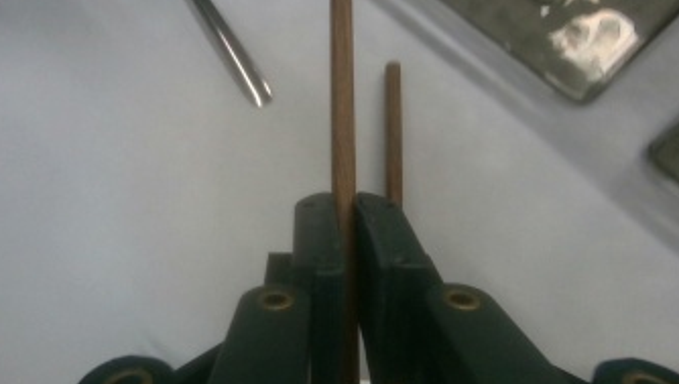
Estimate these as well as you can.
Q1. What is the distance between the camera and the surface at <3, 322> in centimetres? No need to be exact. Number only.
A1. 14

Q2. Find the depth of the surface at <604, 31>. Use centimetres. No need to be exact. Number only.
A2. 17

Q3. Determine the distance from the surface at <114, 94> to the surface at <582, 43>. Use centimetres. No need to be exact. Number only.
A3. 19

Q4. How much distance separates the camera from the surface at <417, 224> in centimetres? No need to be exact. Number only.
A4. 17

